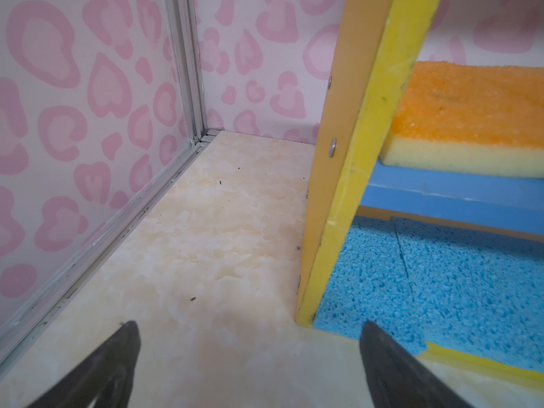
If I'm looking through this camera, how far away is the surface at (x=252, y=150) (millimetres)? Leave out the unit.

408

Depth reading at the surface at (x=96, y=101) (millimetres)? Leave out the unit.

271

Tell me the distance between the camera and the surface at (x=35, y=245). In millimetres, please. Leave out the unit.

230

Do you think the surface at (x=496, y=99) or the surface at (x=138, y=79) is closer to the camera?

surface at (x=496, y=99)

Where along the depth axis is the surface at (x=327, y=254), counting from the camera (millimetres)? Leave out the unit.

138

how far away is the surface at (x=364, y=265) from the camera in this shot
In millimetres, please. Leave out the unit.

217

